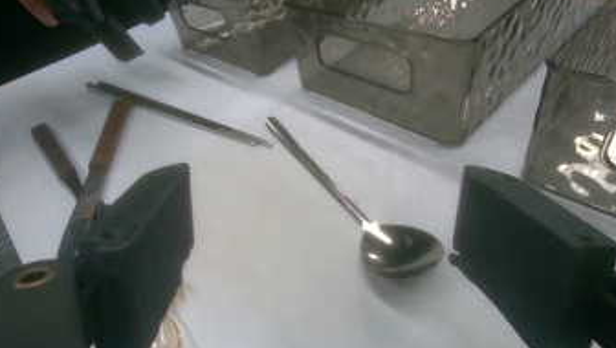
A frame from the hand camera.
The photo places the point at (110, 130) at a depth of 334 millimetres.
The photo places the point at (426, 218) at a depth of 231 millimetres.
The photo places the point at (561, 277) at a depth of 73 millimetres.
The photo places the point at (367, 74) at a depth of 284 millimetres.
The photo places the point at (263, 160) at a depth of 288 millimetres.
